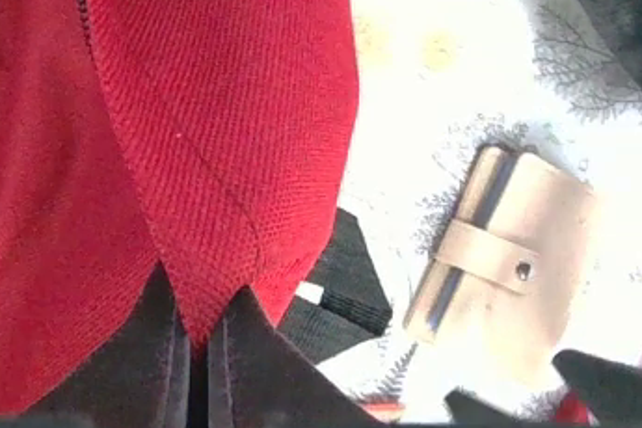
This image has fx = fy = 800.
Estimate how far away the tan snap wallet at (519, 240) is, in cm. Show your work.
Real size ~ 9.8 cm
Edge pixels: (473, 352), (551, 167)
Size in the image = sqrt((551 - 473)**2 + (352 - 167)**2) = 201 px
Distance from the camera = focal length * real size / size in the image = 800 * 9.8 / 201 = 39.0 cm
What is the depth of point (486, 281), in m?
0.39
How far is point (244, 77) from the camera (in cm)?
14.6
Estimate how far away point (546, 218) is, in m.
0.39
